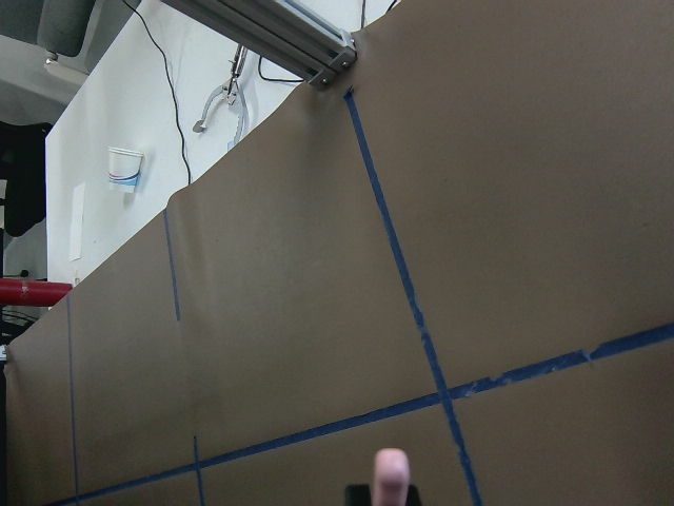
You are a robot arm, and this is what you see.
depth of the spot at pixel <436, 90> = 0.479 m
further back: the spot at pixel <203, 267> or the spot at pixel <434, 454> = the spot at pixel <203, 267>
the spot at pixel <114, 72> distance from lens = 1.261 m
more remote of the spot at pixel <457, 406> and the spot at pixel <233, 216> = the spot at pixel <233, 216>
